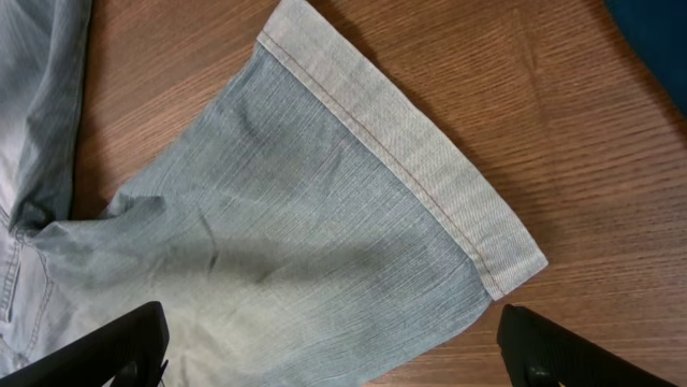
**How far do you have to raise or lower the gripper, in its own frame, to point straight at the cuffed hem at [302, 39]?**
up 6.8 cm

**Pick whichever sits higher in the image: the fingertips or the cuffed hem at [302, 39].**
the cuffed hem at [302, 39]

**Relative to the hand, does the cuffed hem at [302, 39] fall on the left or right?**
left

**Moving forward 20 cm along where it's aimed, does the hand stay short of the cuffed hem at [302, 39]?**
nope

